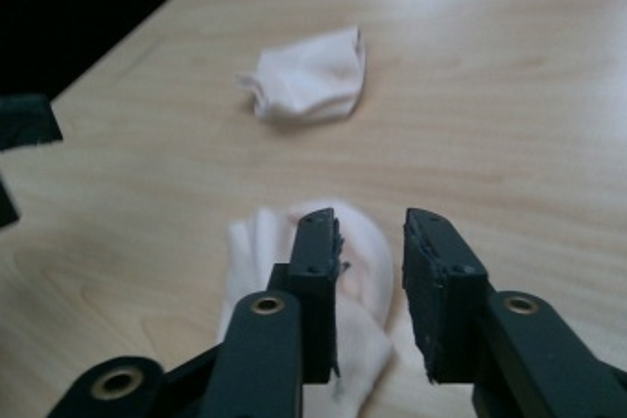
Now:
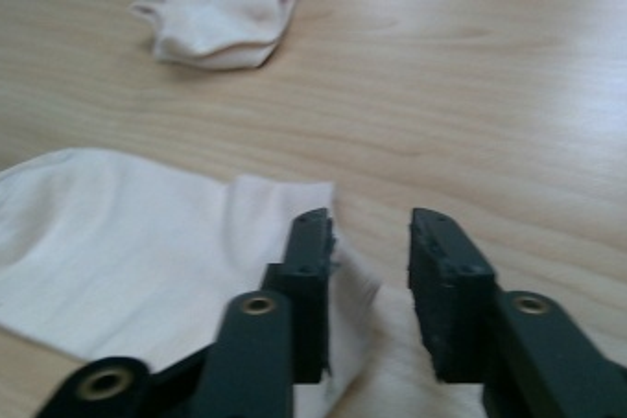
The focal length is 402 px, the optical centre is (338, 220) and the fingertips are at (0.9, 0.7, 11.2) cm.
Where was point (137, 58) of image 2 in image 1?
[241, 119]
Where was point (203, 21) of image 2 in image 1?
[297, 84]
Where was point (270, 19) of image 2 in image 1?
[351, 73]
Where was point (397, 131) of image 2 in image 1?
[479, 160]
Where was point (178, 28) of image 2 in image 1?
[278, 93]
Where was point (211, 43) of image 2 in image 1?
[307, 102]
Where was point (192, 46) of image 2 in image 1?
[293, 108]
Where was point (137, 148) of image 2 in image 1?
[260, 196]
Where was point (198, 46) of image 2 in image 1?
[297, 107]
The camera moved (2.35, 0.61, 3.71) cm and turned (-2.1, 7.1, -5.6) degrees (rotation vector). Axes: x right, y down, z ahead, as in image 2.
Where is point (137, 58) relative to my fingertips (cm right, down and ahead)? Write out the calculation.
In image 1: (241, 119)
Lens distortion: small
Corrected for the turn = (241, 119) rotated by (2.1, -7.1, 5.6) degrees = (197, 87)
Shift in x = 197 - 137 = 60 px
Pixels from centre = 197 - 338 = -141 px
Depth = (focal length · move right - pixels from centre · move ahead) / shift = (402 · 2.35 - (-141) · 3.71) / 60 = (944.7 - (-523.11)) / 60 = 1467.81 / 60 = 24.5 cm
Right of the camera ≈ -12.4 cm
Down from the camera ≈ -10.0 cm
From the fingertips = (right, down, depth) - fingertips = (-12.4, -10.0, 24.5) - (0.9, 0.7, 11.2) = (-13.3, -10.7, 13.3) cm
Is that point where the fingertips would close? no
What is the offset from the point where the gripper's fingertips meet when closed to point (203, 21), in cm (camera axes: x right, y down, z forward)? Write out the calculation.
In image 1: (297, 84)
Lens distortion: small
Corrected for the turn = (297, 84) rotated by (2.1, -7.1, 5.6) degrees = (260, 59)
Shift in x = 260 - 203 = 57 px
Pixels from centre = 260 - 338 = -78 px
Depth = (focal length · move right - pixels from centre · move ahead) / shift = (402 · 2.35 - (-78) · 3.71) / 57 = (944.7 - (-289.38)) / 57 = 1234.08 / 57 = 21.7 cm
Right of the camera = (x - centre x) · depth / focal length = (203 - 338) · 21.7 / 402 = -7.3 cm
Down from the camera = (y - centre y) · depth / focal length = (21 - 220) · 21.7 / 402 = -10.7 cm
From the fingertips = (right, down, depth) - fingertips = (-7.3, -10.7, 21.7) - (0.9, 0.7, 11.2) = (-8.2, -11.4, 10.5) cm
Is that point where the fingertips would close? no
